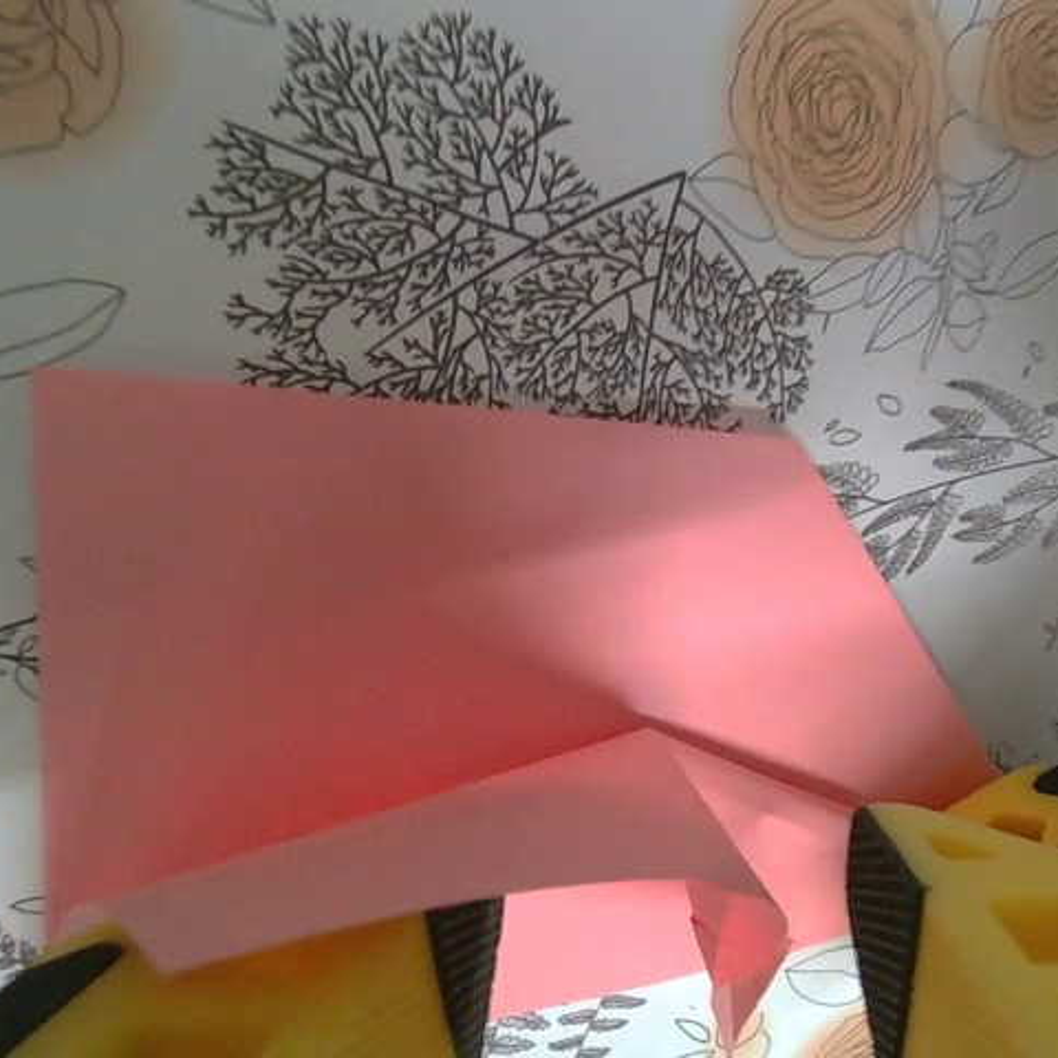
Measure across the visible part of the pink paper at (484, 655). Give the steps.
Physical size ≈ 13.6 cm
Endpoints: (42, 667), (921, 645)
Size in the image = √((921 - 42)² + (667 - 645)²) = 879 px
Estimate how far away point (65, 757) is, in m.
0.10
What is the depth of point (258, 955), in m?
0.07
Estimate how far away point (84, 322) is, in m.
0.09
